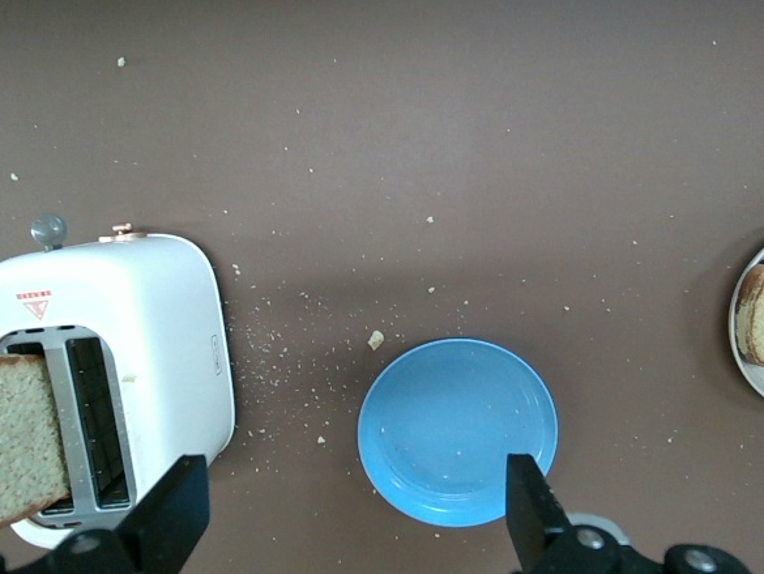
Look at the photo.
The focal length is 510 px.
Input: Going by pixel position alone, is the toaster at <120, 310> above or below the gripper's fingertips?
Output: In the image, the toaster at <120, 310> is above the gripper's fingertips.
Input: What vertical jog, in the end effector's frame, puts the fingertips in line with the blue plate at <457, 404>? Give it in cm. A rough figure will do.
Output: Go 10 cm down.
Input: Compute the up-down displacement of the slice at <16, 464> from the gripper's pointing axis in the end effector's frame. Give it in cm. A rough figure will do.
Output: Roughly 8 cm down.
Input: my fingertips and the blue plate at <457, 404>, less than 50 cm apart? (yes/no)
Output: Yes
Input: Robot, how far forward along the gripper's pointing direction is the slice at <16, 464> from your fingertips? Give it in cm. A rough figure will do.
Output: 16 cm.
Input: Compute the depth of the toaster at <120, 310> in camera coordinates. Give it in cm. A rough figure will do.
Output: About 35 cm.
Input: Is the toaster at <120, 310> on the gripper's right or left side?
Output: Left, as far as I can tell.
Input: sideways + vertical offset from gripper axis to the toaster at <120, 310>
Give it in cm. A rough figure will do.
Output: It's 18 cm left and 2 cm up.
